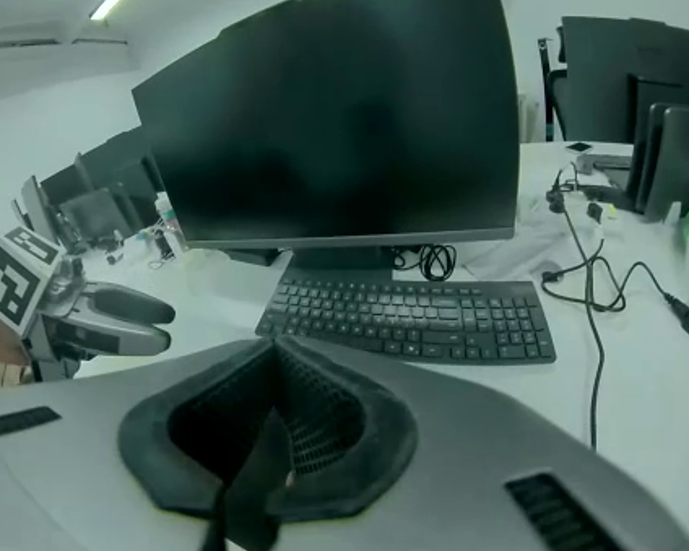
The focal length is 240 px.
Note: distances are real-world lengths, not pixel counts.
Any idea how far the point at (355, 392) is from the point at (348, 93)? 27.9 centimetres.
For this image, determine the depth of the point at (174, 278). 54.4 centimetres.
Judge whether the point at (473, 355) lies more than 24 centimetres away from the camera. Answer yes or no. Yes.
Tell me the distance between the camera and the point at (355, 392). 7.1 centimetres.
